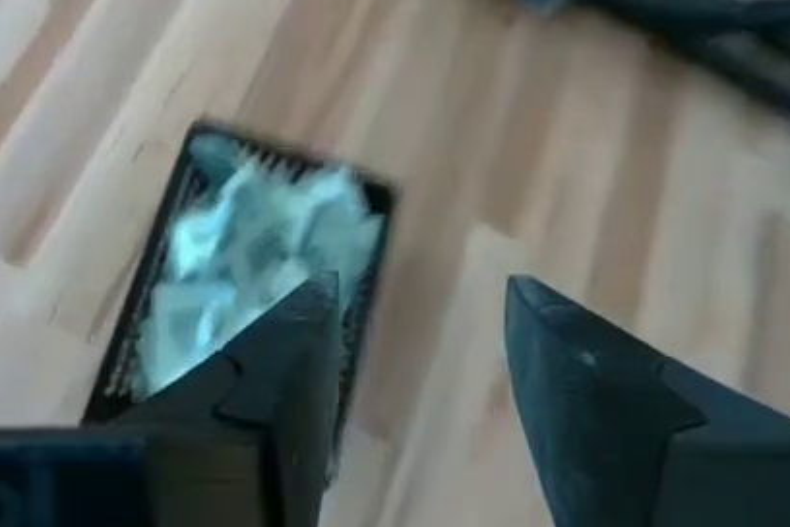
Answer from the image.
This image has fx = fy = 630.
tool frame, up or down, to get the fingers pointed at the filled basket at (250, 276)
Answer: down
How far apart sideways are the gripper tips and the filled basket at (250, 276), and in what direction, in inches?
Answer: 2.6 in to the left
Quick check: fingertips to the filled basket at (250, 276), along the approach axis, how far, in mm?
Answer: 159 mm
